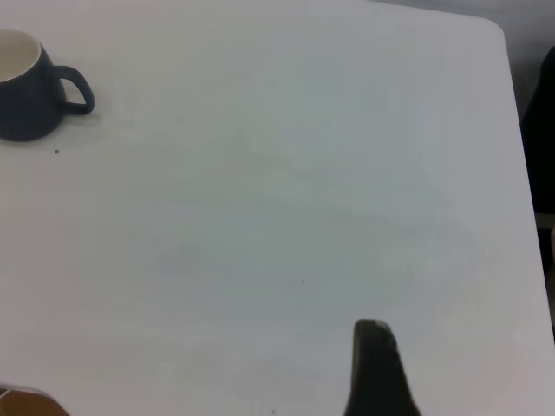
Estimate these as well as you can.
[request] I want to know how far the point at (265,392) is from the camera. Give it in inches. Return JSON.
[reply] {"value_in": 17.6}
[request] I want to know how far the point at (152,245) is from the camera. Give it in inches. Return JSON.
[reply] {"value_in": 20.1}
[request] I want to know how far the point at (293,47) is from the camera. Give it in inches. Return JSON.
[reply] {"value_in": 26.1}
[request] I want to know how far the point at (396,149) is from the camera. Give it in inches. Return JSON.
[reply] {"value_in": 23.3}
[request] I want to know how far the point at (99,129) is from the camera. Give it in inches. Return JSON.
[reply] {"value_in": 22.7}
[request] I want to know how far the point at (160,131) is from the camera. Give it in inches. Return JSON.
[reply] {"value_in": 22.9}
